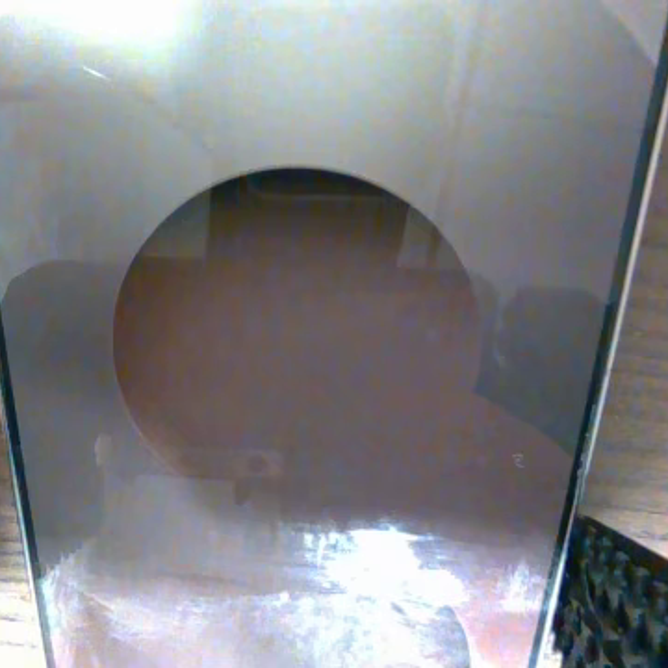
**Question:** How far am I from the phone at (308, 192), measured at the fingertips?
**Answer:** approx 56 millimetres

